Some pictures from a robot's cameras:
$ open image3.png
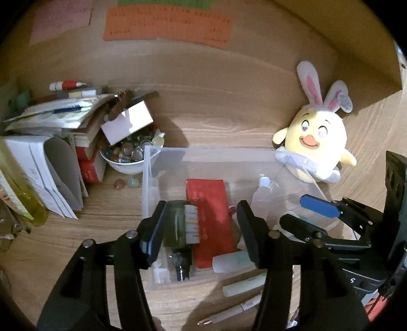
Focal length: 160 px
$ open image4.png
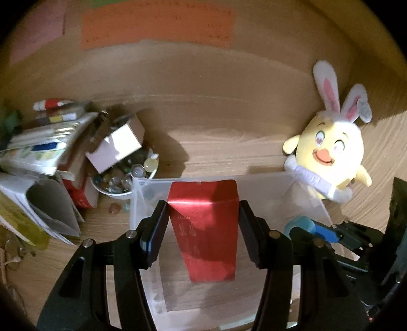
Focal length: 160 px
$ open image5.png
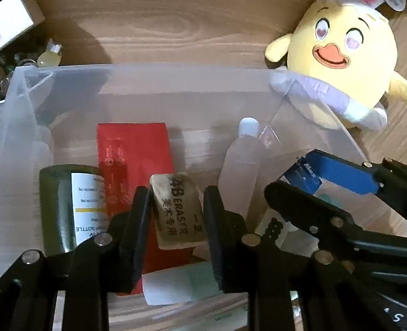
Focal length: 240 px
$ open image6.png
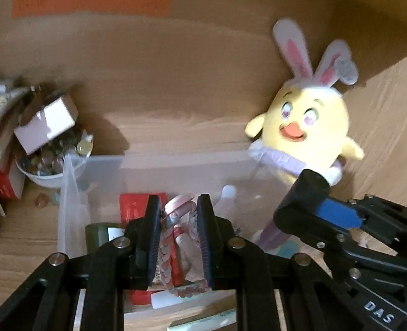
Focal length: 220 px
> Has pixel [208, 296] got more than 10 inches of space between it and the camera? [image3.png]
nope
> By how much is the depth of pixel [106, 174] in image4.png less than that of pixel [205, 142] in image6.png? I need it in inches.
8.6 inches
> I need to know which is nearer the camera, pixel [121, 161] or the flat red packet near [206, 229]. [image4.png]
the flat red packet near [206, 229]
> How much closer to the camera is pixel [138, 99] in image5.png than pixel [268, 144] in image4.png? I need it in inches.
5.7 inches
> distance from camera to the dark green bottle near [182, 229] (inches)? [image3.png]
5.8 inches
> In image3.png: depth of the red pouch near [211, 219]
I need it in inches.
7.7 inches
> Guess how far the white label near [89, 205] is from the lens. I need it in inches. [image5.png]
4.6 inches
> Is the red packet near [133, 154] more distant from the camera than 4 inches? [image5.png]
yep
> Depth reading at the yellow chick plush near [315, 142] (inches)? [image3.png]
10.1 inches
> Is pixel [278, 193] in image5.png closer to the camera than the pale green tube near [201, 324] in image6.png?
yep
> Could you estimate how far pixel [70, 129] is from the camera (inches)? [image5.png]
7.1 inches
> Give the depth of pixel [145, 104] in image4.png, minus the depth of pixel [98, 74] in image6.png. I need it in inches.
-1.3 inches
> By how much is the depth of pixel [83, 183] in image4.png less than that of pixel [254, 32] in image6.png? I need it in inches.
4.7 inches
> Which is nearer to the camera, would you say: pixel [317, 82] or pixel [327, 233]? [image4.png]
pixel [327, 233]
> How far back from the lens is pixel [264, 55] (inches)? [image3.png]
9.1 inches
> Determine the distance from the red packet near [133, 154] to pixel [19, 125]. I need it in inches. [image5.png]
3.3 inches
